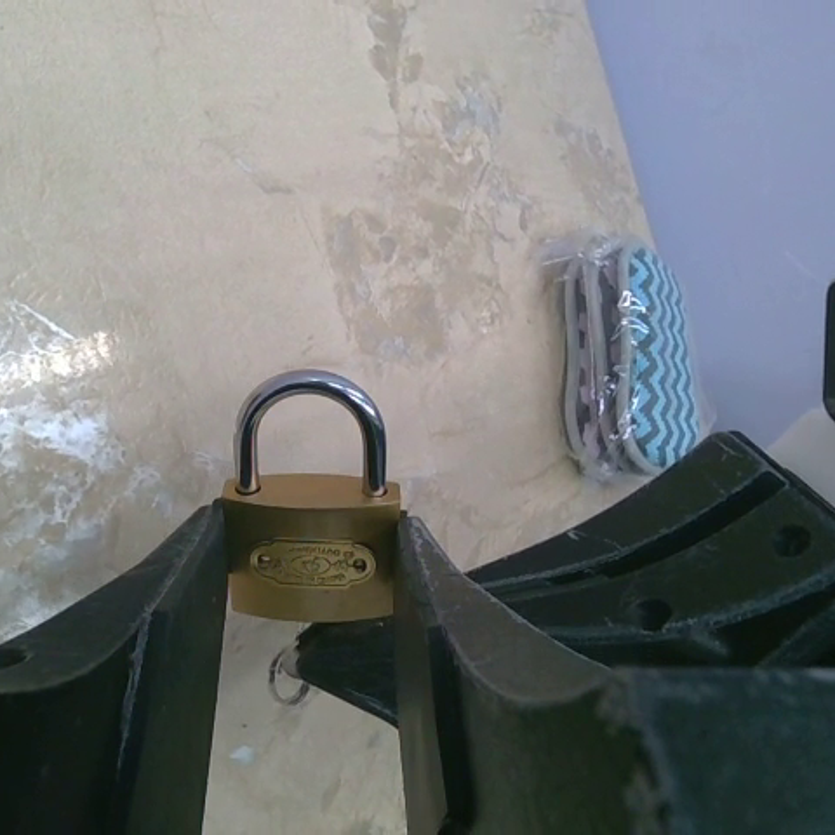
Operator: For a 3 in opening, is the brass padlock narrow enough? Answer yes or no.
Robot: Yes
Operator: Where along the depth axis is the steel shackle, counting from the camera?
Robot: Approximately 5.2 in
